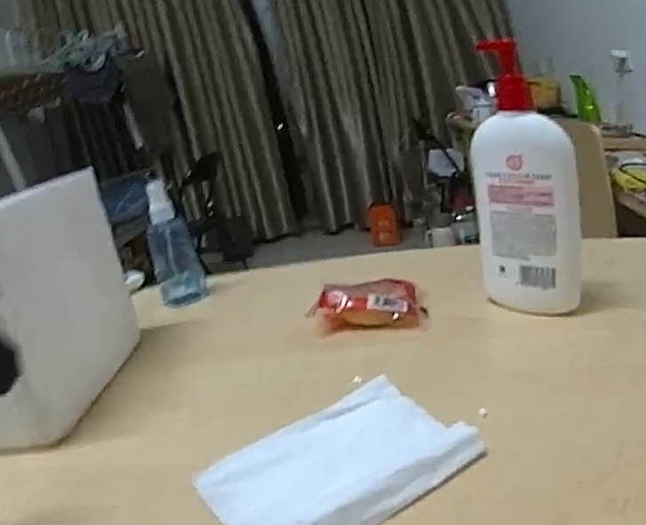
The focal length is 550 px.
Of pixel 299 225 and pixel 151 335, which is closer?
pixel 151 335

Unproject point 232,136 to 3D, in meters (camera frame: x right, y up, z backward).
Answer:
(-0.593, 0.892, -3.692)

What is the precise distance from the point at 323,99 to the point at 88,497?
3.51 m

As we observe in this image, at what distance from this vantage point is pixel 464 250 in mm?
548

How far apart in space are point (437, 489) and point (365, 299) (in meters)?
0.19

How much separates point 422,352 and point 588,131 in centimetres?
66.4

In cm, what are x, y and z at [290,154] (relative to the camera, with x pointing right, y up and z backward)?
(-21.8, 79.2, -390.8)

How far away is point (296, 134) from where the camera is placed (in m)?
3.77

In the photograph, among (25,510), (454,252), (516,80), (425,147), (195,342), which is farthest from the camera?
(425,147)

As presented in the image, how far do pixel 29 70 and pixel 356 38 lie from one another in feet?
6.58

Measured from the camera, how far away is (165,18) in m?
3.45

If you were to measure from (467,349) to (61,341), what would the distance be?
26.7 cm

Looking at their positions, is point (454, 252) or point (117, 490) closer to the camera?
point (117, 490)

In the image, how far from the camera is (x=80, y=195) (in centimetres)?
39.1

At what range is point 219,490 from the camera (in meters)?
0.23

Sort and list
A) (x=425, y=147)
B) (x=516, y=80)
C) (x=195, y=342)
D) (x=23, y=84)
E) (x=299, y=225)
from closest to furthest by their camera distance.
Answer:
1. (x=516, y=80)
2. (x=195, y=342)
3. (x=23, y=84)
4. (x=425, y=147)
5. (x=299, y=225)

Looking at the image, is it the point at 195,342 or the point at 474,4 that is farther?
the point at 474,4

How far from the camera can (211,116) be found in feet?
12.01

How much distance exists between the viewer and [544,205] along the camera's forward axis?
350 millimetres

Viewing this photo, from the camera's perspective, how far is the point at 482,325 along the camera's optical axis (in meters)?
0.38

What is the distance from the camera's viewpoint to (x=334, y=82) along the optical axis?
3.46m

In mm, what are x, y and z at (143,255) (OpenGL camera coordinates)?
(-1132, 74, -3372)

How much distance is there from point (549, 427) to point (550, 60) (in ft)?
9.50
